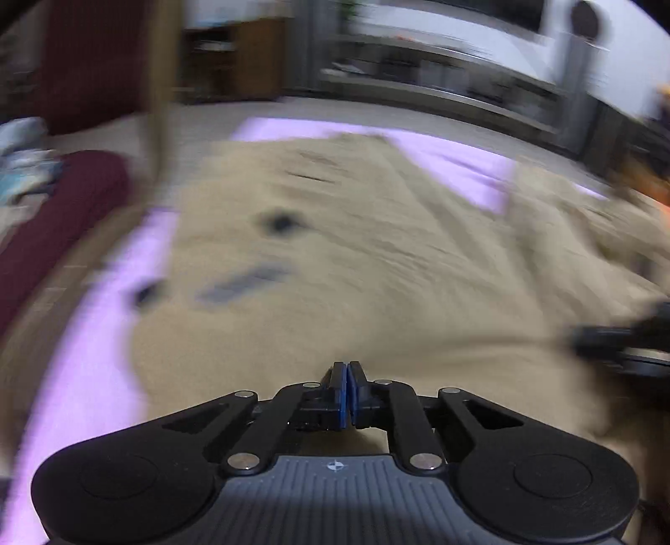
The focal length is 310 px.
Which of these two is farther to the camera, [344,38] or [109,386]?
[344,38]

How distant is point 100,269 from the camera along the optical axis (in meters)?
0.215

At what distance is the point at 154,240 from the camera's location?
24.6 centimetres

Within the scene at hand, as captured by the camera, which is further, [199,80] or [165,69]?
[199,80]

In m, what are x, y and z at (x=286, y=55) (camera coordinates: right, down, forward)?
(-0.327, -1.606, 1.622)

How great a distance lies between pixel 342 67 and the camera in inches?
68.81

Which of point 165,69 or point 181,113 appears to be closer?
point 165,69

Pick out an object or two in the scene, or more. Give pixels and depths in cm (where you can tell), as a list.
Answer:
- dark red chair (63, 217)
- lilac cover (83, 377): 15.5 cm
- tan garment (376, 260)

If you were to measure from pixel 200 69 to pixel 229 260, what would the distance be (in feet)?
7.584

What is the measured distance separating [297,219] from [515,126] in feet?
7.850

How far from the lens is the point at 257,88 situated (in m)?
1.724

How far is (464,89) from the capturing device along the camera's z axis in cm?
170.7

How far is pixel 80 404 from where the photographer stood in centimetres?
14.2

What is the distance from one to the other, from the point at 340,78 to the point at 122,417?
7.248ft

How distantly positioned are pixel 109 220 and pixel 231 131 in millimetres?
1461

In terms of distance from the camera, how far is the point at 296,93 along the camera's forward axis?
6.163 feet

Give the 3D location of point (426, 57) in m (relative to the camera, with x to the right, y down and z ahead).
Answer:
(0.627, -1.618, 1.604)

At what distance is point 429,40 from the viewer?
1516 millimetres
